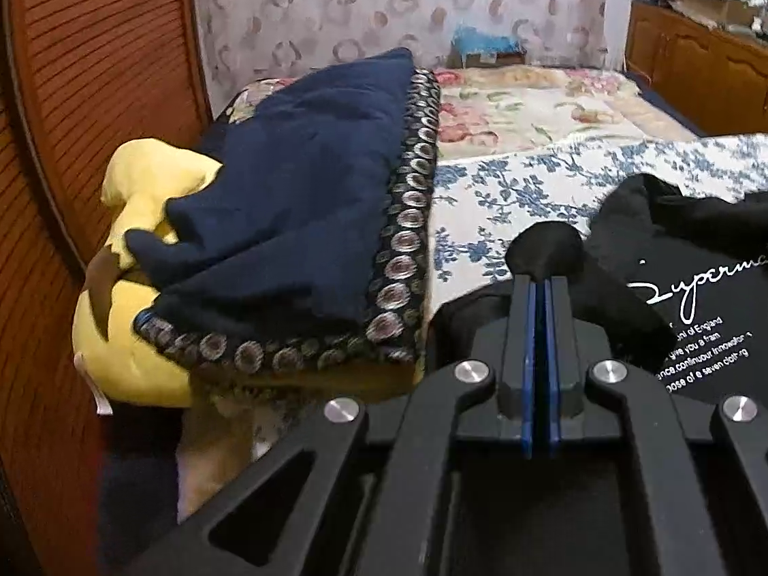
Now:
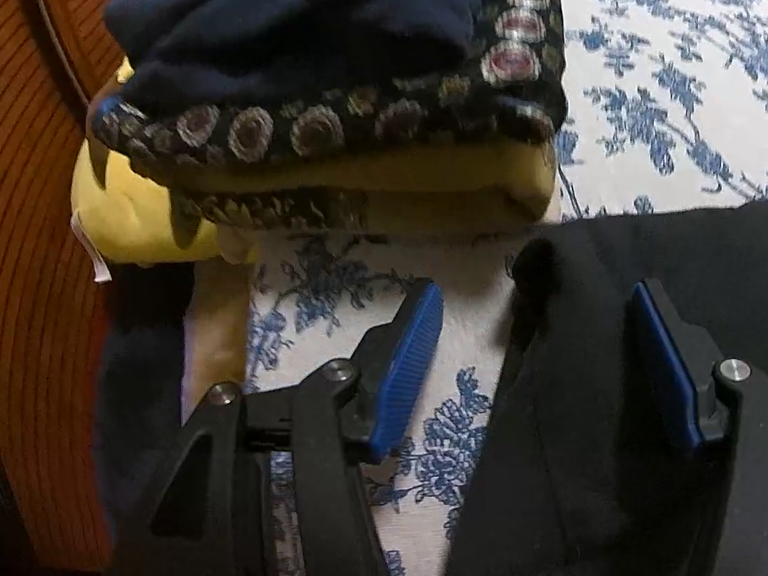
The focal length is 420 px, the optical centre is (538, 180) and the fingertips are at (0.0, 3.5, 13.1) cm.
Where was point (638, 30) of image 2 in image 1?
[515, 235]
